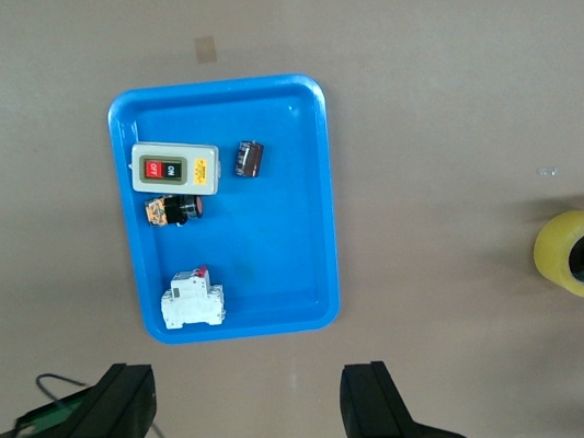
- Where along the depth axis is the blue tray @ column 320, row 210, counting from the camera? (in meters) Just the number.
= 0.549
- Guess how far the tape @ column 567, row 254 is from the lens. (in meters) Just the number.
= 0.557
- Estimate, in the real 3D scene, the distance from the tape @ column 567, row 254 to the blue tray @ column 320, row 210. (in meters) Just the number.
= 0.324
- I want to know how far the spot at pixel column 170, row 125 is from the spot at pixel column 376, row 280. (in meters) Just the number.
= 0.348
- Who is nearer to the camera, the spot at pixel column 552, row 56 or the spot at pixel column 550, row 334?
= spot at pixel column 552, row 56
